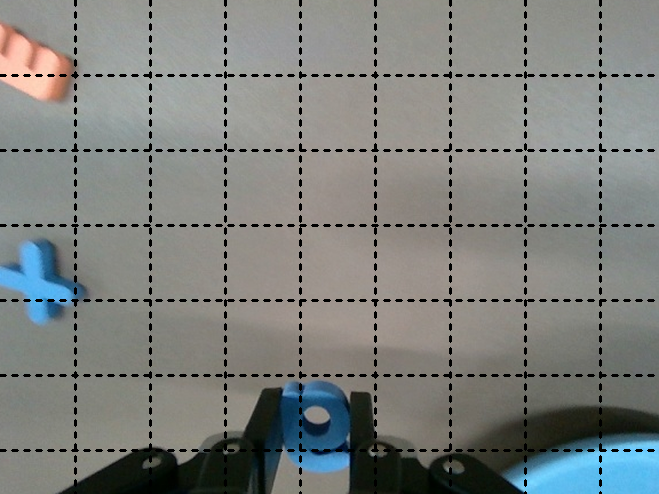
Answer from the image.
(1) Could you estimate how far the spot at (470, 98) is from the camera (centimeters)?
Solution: 17.7
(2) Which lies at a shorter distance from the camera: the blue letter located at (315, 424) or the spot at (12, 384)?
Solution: blue letter located at (315, 424)
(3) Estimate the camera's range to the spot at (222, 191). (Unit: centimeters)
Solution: 19.3
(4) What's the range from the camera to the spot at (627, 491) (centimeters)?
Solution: 19.4
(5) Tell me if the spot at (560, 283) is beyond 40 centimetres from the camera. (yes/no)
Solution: No.
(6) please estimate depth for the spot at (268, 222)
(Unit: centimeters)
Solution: 19.4
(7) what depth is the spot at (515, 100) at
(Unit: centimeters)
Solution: 17.5
